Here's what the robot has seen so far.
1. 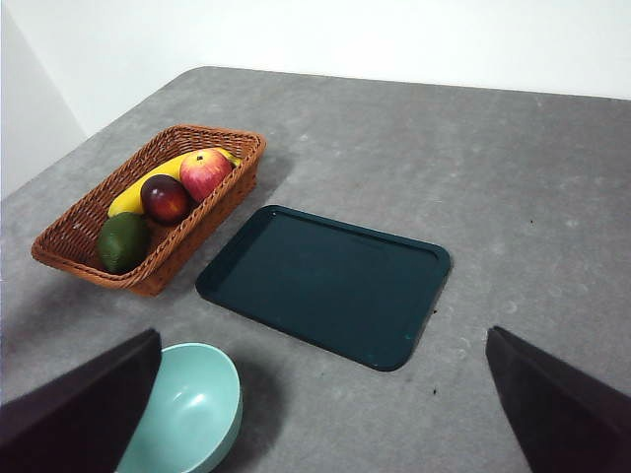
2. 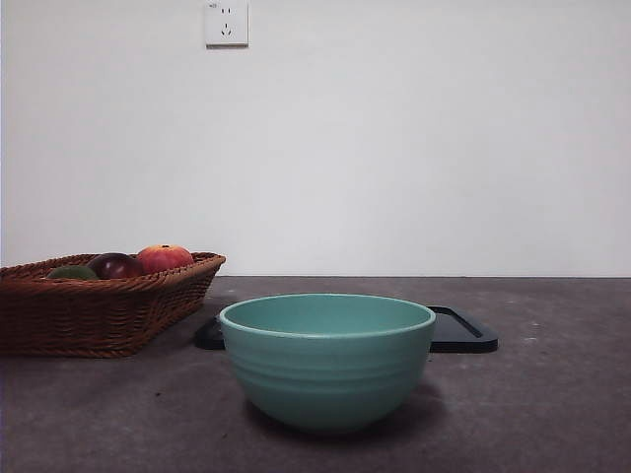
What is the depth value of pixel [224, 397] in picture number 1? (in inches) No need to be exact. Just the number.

16

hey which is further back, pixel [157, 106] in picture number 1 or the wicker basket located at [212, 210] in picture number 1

pixel [157, 106] in picture number 1

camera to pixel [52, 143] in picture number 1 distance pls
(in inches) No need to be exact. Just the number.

47

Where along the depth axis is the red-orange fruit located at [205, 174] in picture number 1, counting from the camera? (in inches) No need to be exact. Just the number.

23

